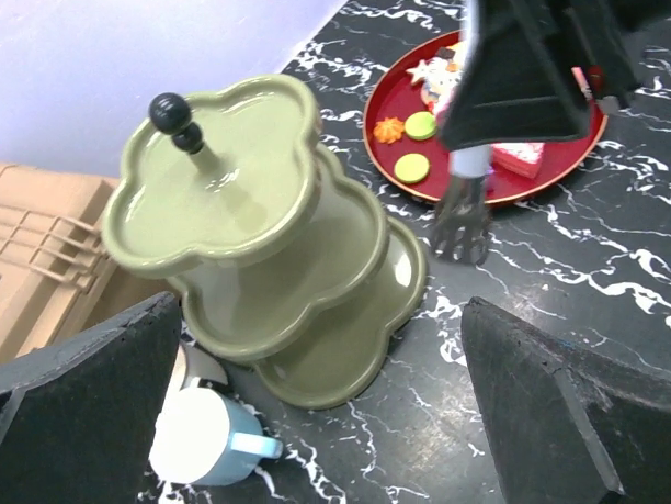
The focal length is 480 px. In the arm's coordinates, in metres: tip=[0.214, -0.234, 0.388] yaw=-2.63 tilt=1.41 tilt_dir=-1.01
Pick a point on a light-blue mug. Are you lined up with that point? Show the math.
Light-blue mug: pixel (211, 446)
Going straight down, the gripper lands at: (433, 448)
Offset right in the image ~ -0.184 m
Offset up in the image ~ -0.005 m
Image right, in the arm's axes = (cos(yaw), sin(yaw)) = (cos(-2.63), sin(-2.63)) = (-0.872, -0.490)
Image up, in the arm's axes = (-sin(yaw), cos(yaw)) = (0.490, -0.872)
Move = offset right * image right + offset up * image up = -0.184 * (-0.872, -0.490) + (-0.005) * (0.490, -0.872) = (0.158, 0.095) m
Goal = tip + move = (0.214, -0.234) + (0.158, 0.095) = (0.372, -0.139) m
Length of the move = sqrt(0.158**2 + 0.095**2) = 0.184 m
Lined up (within 0.02 m)? 0.184 >= 0.02, so no
